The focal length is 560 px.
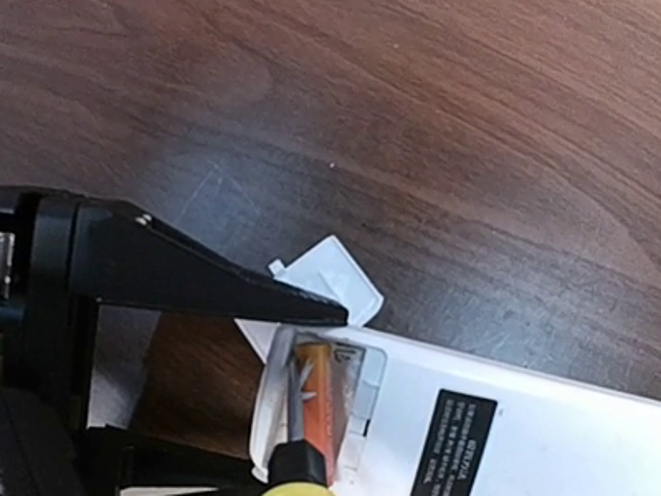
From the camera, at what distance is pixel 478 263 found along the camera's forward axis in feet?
0.661

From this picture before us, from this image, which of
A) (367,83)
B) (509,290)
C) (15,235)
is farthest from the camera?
(367,83)

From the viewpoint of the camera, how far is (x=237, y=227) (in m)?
0.218

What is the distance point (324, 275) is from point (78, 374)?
94 mm

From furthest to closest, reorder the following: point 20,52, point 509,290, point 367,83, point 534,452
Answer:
point 20,52 → point 367,83 → point 509,290 → point 534,452

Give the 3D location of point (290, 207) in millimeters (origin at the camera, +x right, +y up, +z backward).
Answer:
(-16, 16, -217)

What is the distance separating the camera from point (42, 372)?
11.3 centimetres

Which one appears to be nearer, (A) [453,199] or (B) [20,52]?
(A) [453,199]

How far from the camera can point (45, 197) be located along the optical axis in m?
0.115

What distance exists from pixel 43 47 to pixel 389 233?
0.680ft

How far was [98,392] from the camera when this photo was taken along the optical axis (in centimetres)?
21.2

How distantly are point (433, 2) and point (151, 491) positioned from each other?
23.3cm

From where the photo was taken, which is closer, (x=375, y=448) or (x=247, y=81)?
(x=375, y=448)

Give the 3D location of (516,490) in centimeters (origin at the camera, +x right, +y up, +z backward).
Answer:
(5.4, -6.8, -14.3)

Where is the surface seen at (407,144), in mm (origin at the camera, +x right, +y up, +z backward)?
(30, 40, -216)

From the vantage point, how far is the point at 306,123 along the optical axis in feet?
0.735

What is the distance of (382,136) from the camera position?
0.218 meters

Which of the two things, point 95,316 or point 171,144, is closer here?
point 95,316

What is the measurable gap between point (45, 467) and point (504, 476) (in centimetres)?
12.4

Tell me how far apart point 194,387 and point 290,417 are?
6.6 cm

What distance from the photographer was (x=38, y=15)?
0.872 ft

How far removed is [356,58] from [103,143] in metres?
0.118

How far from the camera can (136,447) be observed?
0.549 ft
